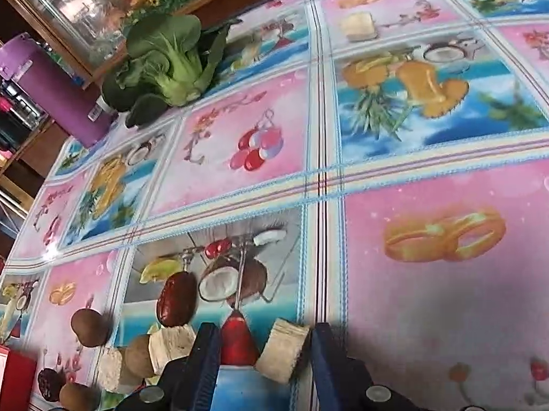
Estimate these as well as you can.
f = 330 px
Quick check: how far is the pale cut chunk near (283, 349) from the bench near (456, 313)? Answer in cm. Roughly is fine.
7 cm.
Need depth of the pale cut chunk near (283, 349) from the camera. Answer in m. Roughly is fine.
0.11 m.
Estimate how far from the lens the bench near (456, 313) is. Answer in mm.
106 mm.
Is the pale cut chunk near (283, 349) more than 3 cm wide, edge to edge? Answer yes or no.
No.
